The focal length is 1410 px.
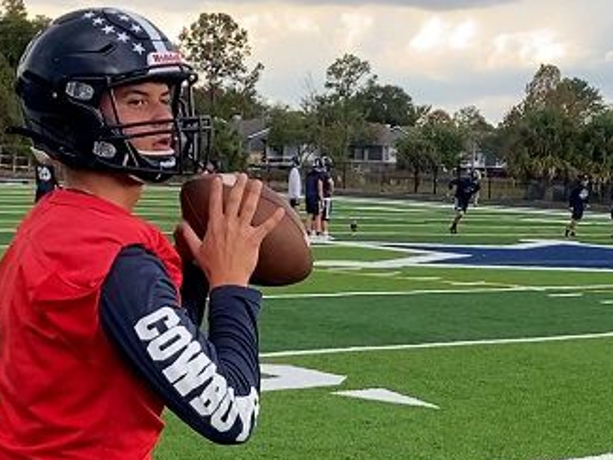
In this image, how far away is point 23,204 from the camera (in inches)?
1422

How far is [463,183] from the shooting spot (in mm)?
31685

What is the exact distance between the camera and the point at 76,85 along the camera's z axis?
2367mm

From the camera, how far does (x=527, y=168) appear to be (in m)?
70.6

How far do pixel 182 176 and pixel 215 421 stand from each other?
58cm

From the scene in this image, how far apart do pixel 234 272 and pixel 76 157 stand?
0.32 m

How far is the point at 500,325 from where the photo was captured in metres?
12.6

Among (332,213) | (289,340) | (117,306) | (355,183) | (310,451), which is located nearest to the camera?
(117,306)

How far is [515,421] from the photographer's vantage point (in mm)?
8026

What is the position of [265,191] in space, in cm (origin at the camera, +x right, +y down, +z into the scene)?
(-7, -7, 255)

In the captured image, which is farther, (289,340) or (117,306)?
(289,340)

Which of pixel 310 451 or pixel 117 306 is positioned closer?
pixel 117 306

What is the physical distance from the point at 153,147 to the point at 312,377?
6.98 meters

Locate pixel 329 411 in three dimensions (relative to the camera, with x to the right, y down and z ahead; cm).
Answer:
(13, 105, 809)

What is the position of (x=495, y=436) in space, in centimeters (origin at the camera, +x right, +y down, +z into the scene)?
(102, 112, 756)

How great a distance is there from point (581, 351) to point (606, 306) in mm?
3572

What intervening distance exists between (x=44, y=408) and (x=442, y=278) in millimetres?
15170

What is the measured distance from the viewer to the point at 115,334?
2214 millimetres

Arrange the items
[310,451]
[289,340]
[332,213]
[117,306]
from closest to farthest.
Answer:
1. [117,306]
2. [310,451]
3. [289,340]
4. [332,213]

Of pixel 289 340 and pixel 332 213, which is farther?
pixel 332 213

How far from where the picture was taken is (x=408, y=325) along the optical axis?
12.3 metres

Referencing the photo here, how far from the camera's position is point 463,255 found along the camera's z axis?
856 inches

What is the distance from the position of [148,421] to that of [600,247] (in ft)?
77.6
